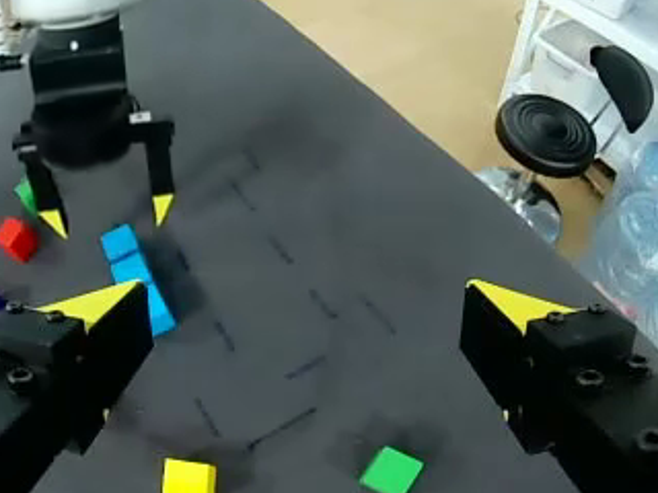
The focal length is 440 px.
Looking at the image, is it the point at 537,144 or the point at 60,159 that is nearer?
the point at 60,159

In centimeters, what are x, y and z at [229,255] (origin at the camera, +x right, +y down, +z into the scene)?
(-9.1, 1.0, 39.4)

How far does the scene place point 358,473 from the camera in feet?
0.956

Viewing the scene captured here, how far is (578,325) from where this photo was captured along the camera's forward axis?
0.250 feet

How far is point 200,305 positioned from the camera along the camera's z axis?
36.5 cm

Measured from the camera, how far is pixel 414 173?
0.454 metres

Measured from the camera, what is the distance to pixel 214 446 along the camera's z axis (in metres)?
0.299

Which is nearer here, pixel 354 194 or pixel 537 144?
pixel 354 194

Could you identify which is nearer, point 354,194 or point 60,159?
point 60,159

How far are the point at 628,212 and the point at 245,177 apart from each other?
0.935m

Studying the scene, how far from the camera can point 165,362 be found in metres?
0.334

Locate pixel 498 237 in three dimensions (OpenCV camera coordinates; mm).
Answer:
(166, -3, 409)

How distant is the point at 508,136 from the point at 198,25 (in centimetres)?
78.7

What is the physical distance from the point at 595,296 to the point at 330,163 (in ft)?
1.022

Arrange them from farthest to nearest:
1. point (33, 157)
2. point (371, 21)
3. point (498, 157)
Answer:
point (371, 21) → point (498, 157) → point (33, 157)

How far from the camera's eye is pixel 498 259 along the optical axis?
0.395m

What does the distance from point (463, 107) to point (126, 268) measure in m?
1.602

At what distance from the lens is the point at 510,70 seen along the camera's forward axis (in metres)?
1.449

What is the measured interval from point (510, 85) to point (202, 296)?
5.003ft

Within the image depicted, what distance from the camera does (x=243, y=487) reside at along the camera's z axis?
283 mm

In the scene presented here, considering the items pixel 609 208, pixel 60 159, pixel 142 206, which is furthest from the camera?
pixel 609 208

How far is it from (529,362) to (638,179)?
1210 mm

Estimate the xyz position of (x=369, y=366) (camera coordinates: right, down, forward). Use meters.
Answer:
(0.032, 0.098, 0.340)
